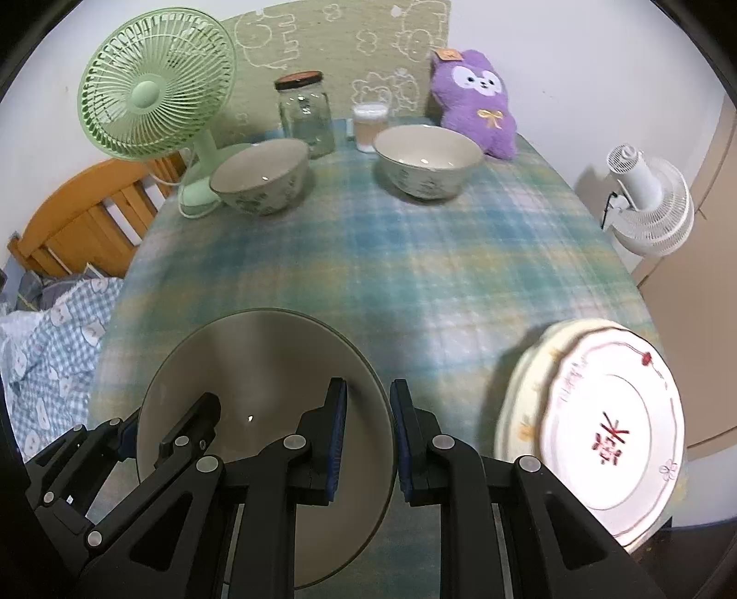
Check: the spot at (573, 258) nearer than 20 cm to camera? no
Estimate how far from the lens the spot at (343, 102) is. Report lengths in centimeters. Tell me briefly. Maybe 43.0 cm.
Need depth of the spot at (174, 410) from the camera. Report lengths in centimeters. Tell me briefly. Depth: 11.6 cm.
Would you say the spot at (151, 395) or the spot at (262, 144) is farther from the camera? Tell me briefly. Probably the spot at (262, 144).
Relative to the camera, is the spot at (320, 530) farther off than the spot at (546, 108)? no
Length of the straight line joining the spot at (343, 102) and the spot at (320, 530) (centimeters)? Tell me briefly. That's roughly 60.0 cm.
